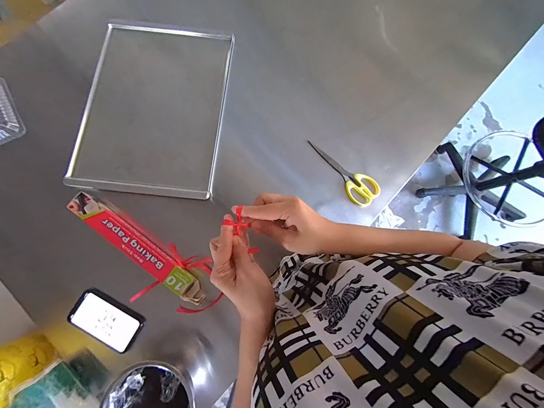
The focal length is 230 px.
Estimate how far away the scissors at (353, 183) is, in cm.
55.5
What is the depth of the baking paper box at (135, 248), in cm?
49.6
